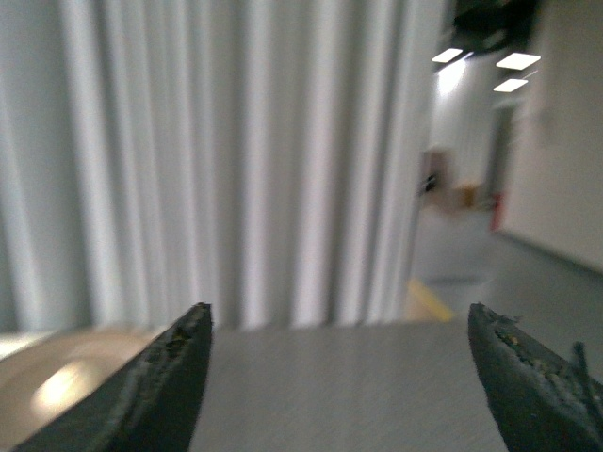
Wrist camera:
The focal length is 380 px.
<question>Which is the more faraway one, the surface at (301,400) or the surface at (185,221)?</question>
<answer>surface at (185,221)</answer>
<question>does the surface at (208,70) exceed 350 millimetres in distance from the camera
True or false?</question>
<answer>true</answer>
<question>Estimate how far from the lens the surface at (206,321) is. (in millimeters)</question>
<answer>97</answer>
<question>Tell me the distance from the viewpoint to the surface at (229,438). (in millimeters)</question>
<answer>406</answer>
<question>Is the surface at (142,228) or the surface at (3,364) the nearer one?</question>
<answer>surface at (3,364)</answer>
